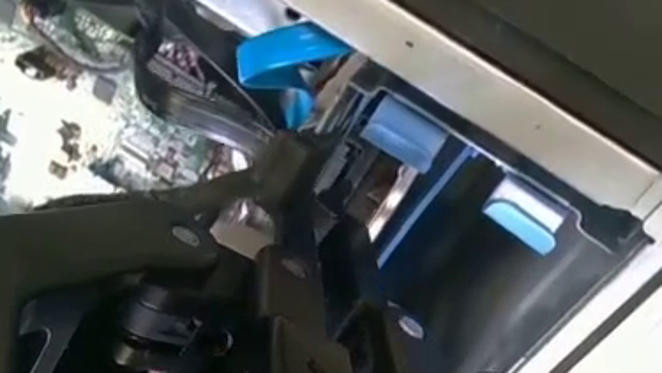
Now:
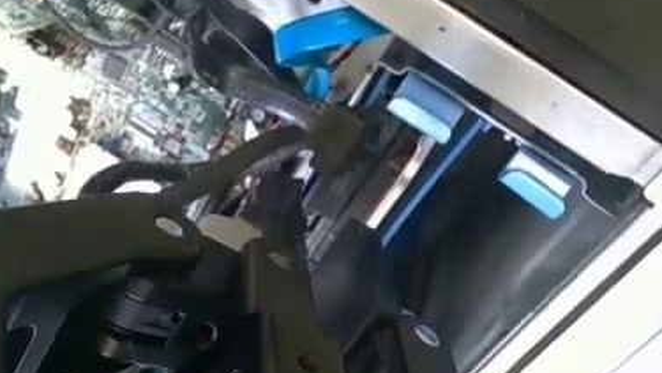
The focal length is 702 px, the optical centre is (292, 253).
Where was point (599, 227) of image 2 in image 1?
[597, 264]
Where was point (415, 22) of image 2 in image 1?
[380, 36]
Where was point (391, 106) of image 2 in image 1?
[365, 132]
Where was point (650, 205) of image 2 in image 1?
[651, 241]
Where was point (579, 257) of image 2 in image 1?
[576, 297]
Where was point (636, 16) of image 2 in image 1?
[628, 28]
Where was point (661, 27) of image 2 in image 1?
[657, 40]
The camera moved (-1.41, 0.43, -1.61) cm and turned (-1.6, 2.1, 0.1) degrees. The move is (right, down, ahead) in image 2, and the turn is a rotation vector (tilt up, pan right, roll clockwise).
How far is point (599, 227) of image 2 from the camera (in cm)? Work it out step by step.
In image 1: (597, 264)
Lens distortion: small
Without the rotation = (597, 264) rotated by (1.6, -2.1, -0.1) degrees = (567, 244)
Parallax in x = 567 - 599 = -32 px
Pixels from centre = 567 - 292 = 275 px
Depth = (focal length · move right - pixels from centre · move ahead) / parallax = (702 · (-1.41) - 275 · (-1.61)) / (-32) = (-989.82 - (-442.75)) / (-32) = -547.07 / (-32) = 17.1 cm
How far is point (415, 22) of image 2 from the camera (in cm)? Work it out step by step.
In image 1: (380, 36)
Lens distortion: small
Without the rotation = (380, 36) rotated by (1.6, -2.1, -0.1) degrees = (354, 15)
Parallax in x = 354 - 415 = -61 px
Pixels from centre = 354 - 292 = 62 px
Depth = (focal length · move right - pixels from centre · move ahead) / parallax = (702 · (-1.41) - 62 · (-1.61)) / (-61) = (-989.82 - (-99.82)) / (-61) = -890 / (-61) = 14.6 cm
